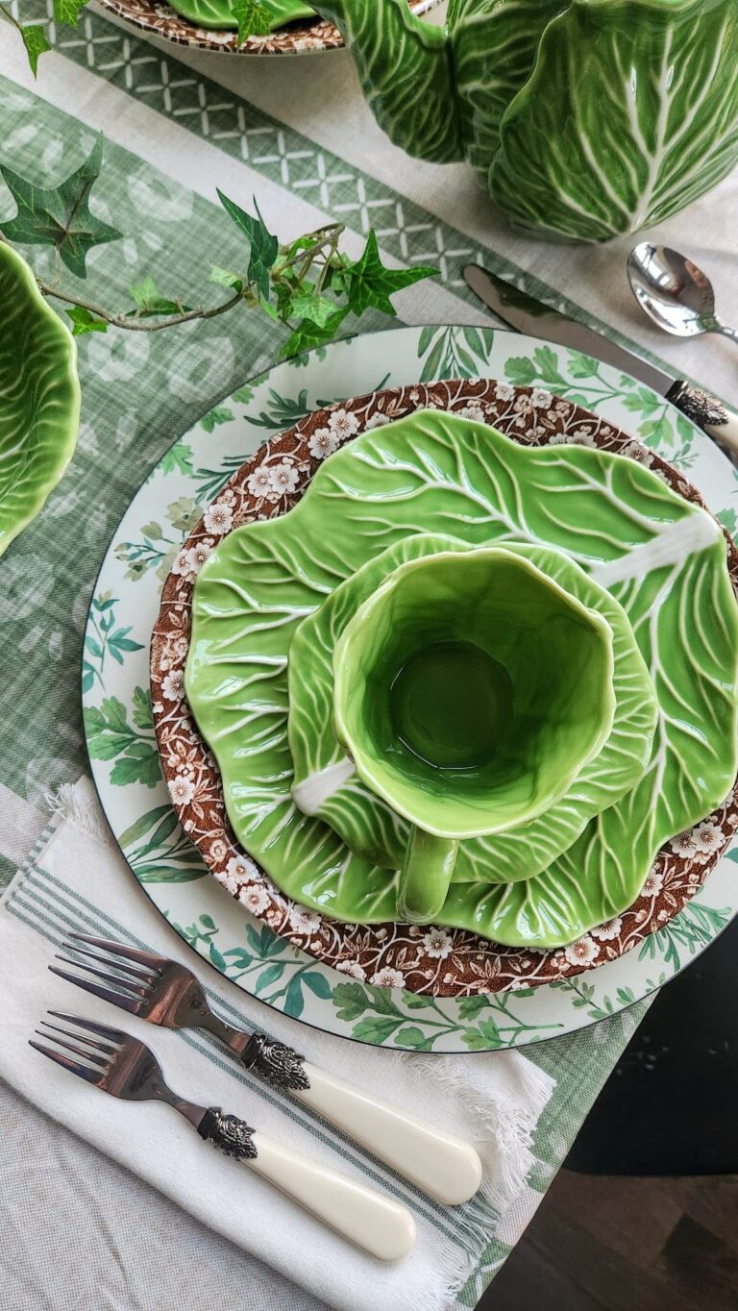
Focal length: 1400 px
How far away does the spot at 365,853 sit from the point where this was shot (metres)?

0.548 metres.

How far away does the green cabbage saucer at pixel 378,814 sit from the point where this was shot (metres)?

0.546 metres.

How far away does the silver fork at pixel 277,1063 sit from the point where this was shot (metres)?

0.589 metres.

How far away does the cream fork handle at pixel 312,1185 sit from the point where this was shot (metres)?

0.586 metres.

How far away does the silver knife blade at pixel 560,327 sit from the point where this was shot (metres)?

0.614 metres.

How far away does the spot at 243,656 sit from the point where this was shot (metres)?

0.562 metres.

